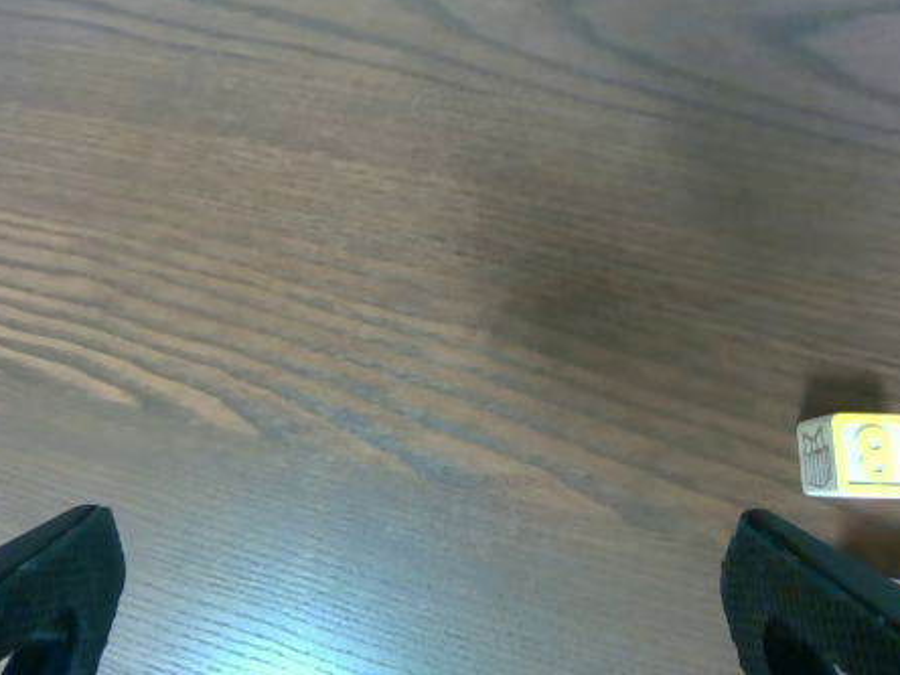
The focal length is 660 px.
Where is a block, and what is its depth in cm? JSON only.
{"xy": [860, 451], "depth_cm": 24.1}
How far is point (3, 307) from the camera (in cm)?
32.8
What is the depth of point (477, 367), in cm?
29.5
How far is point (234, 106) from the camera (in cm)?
34.7
